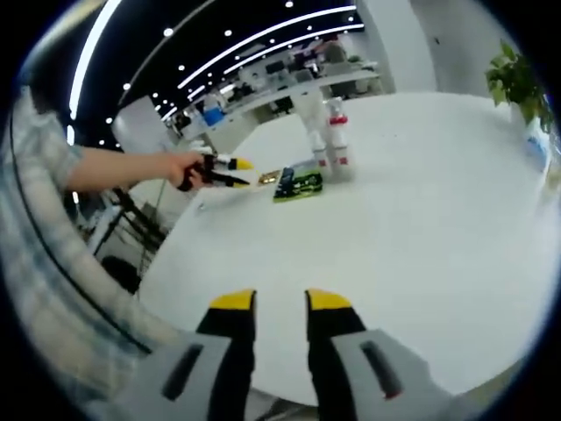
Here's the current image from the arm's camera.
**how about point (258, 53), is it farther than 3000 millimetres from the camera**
yes

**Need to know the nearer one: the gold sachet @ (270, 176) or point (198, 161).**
point (198, 161)

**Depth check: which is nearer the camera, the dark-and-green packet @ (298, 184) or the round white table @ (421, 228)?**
round white table

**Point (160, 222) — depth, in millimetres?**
1739

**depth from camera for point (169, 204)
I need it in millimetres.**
1819

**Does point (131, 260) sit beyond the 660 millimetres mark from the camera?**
yes

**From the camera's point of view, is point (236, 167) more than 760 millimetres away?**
no

